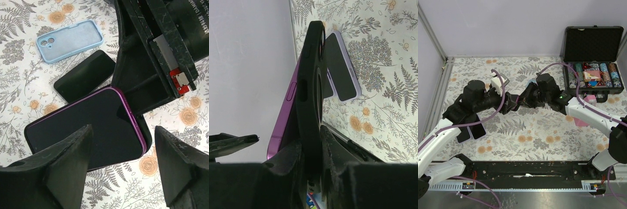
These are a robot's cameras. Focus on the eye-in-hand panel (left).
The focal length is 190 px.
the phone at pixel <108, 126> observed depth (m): 0.173
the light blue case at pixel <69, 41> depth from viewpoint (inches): 18.0
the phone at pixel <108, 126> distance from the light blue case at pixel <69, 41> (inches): 14.0
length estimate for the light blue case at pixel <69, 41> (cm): 15.5
